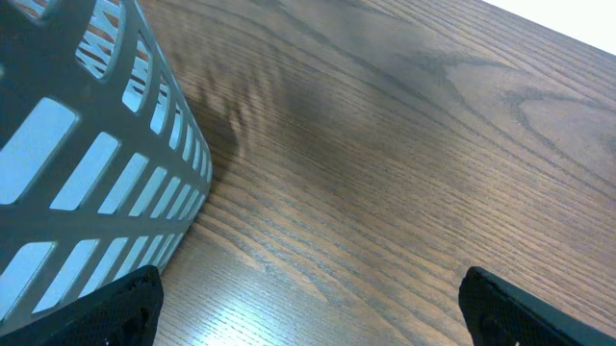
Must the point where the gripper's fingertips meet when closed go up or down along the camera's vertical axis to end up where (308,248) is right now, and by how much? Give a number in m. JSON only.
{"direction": "down", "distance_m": 0.032}

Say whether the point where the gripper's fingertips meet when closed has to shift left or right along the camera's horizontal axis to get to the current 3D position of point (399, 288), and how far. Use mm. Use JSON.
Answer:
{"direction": "right", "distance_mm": 78}

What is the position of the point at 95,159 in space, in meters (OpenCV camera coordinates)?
(-0.065, -0.005, 0.093)

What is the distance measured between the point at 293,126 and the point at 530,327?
25.4cm

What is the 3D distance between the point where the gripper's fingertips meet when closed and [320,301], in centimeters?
18.7

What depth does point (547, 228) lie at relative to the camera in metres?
0.285

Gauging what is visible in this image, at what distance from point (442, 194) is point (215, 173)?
0.692 ft

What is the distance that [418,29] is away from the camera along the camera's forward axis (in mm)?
327

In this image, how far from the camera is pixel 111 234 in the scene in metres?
0.121

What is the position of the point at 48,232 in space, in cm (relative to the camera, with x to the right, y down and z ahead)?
(-7.4, 1.7, 8.8)

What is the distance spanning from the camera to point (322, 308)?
265mm

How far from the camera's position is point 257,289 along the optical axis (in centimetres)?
26.6

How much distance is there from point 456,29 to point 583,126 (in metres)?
0.160

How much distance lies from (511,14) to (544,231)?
23.0 cm

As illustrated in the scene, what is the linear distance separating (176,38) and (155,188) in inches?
9.26

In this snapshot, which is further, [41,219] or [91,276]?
[91,276]

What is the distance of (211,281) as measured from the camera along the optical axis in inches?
10.50

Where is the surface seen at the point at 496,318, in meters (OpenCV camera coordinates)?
(0.047, 0.037, 0.079)

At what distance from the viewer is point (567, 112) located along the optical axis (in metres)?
0.311

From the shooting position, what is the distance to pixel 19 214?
0.248 ft

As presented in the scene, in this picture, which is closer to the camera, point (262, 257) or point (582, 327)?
point (582, 327)

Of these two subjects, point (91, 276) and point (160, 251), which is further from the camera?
point (160, 251)

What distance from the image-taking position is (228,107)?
0.302 metres

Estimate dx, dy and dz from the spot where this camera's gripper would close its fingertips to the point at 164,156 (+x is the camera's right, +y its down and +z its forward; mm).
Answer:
(-63, -42, 42)

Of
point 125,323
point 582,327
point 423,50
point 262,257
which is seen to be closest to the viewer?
point 582,327

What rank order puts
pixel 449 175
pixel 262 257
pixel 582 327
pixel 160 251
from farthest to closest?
pixel 449 175 → pixel 262 257 → pixel 160 251 → pixel 582 327

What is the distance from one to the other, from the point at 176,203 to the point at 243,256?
10.7 centimetres
